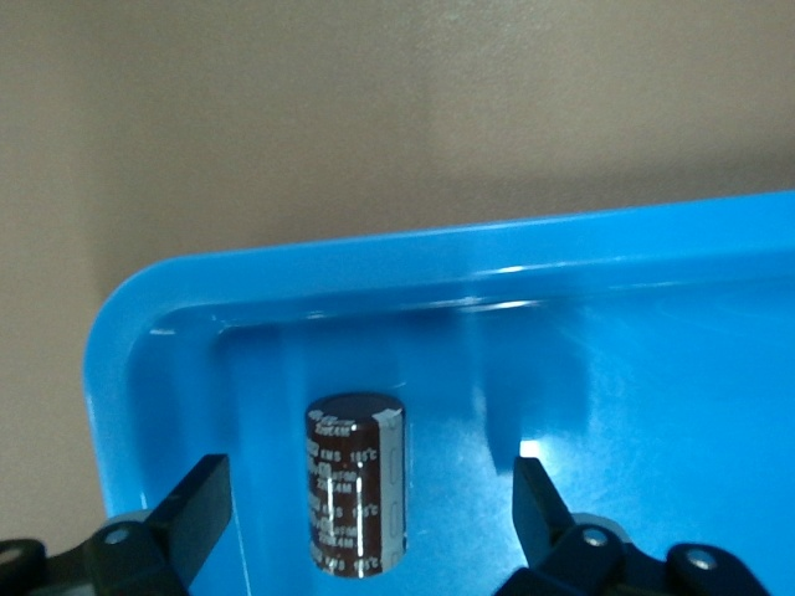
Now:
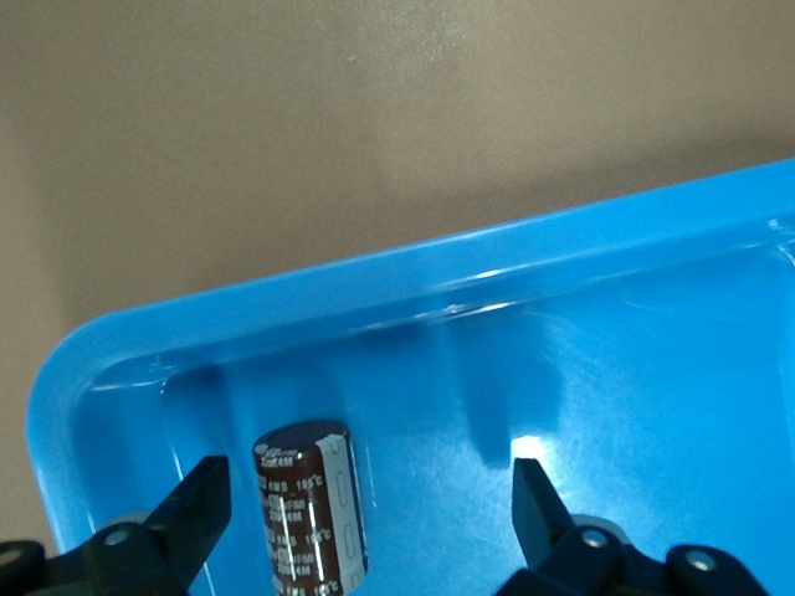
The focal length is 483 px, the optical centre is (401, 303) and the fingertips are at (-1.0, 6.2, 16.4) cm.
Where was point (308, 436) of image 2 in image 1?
[365, 408]
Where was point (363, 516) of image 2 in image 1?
[407, 496]
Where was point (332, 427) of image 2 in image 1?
[388, 402]
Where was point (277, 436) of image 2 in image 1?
[332, 403]
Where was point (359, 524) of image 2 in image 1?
[404, 504]
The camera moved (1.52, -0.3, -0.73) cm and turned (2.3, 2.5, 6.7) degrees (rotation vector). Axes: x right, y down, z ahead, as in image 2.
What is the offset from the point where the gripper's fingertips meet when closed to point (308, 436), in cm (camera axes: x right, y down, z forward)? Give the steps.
Same point in image 1: (365, 408)
Lens distortion: small
With the camera's turn undone = (365, 408) rotated by (-2.3, -2.5, -6.7) degrees = (357, 434)
Parallax in x = 357 - 308 = 49 px
Pixels from centre = 357 - 401 = -44 px
Depth = (focal length * move right - pixels from centre * move ahead) / parallax = (483 * 1.52 - (-44) * (-0.73)) / 49 = (734.16 - 32.12) / 49 = 702.04 / 49 = 14.3 cm
Right of the camera = (x - centre x) * depth / focal length = (308 - 401) * 14.3 / 483 = -2.8 cm
Down from the camera = (y - centre y) * depth / focal length = (436 - 303) * 14.3 / 483 = 3.9 cm
Offset = (right, down, depth) - fingertips = (-2.8, 3.9, 14.3) - (-1.0, 6.2, 16.4) = (-1.8, -2.3, -2.1) cm
Between the fingers? no
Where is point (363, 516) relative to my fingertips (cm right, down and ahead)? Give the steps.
Same point in image 1: (407, 496)
Lens distortion: small
With the camera's turn undone = (407, 496) rotated by (-2.3, -2.5, -6.7) degrees = (410, 518)
Parallax in x = 410 - 363 = 47 px
Pixels from centre = 410 - 401 = 9 px
Depth = (focal length * move right - pixels from centre * move ahead) / parallax = (483 * 1.52 - 9 * (-0.73)) / 47 = (734.16 - (-6.57)) / 47 = 740.73 / 47 = 15.8 cm
Right of the camera = (x - centre x) * depth / focal length = (363 - 401) * 15.8 / 483 = -1.2 cm
Down from the camera = (y - centre y) * depth / focal length = (516 - 303) * 15.8 / 483 = 7.0 cm
Offset = (right, down, depth) - fingertips = (-1.2, 7.0, 15.8) - (-1.0, 6.2, 16.4) = (-0.2, 0.8, -0.6) cm
Between the fingers? yes
